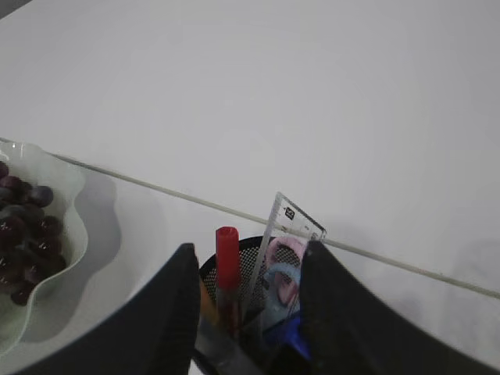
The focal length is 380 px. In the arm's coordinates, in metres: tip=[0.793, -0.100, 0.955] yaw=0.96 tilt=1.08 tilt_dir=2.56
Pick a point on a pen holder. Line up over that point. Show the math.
Pen holder: pixel (251, 254)
Where the gripper would land: (258, 342)
Error right in the picture ~ -0.001 m
Error up in the picture ~ 0.040 m
Picture right, in the arm's axes = (cos(yaw), sin(yaw)) = (cos(0.96), sin(0.96)) = (0.574, 0.819)
Picture up, in the arm's axes = (-sin(yaw), cos(yaw)) = (-0.819, 0.574)
Move = error right * picture right + error up * picture up = -0.001 * (0.574, 0.819) + 0.040 * (-0.819, 0.574) = (-0.033, 0.022) m
New position = tip + move = (0.793, -0.100) + (-0.033, 0.022) = (0.760, -0.078) m
Distance to move = sqrt((-0.033)**2 + 0.022**2) = 0.040 m
Lined up before the move (within 0.02 m)? 0.040 >= 0.02, so no
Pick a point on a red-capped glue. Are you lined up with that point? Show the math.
Red-capped glue: pixel (228, 262)
Where the gripper would land: (258, 342)
Error right in the picture ~ -0.013 m
Error up in the picture ~ 0.029 m
Picture right, in the arm's axes = (cos(yaw), sin(yaw)) = (cos(0.96), sin(0.96)) = (0.574, 0.819)
Picture up, in the arm's axes = (-sin(yaw), cos(yaw)) = (-0.819, 0.574)
Move = error right * picture right + error up * picture up = -0.013 * (0.574, 0.819) + 0.029 * (-0.819, 0.574) = (-0.031, 0.006) m
New position = tip + move = (0.793, -0.100) + (-0.031, 0.006) = (0.762, -0.094) m
Distance to move = sqrt((-0.031)**2 + 0.006**2) = 0.032 m
Lined up (within 0.02 m)? 0.032 >= 0.02, so no
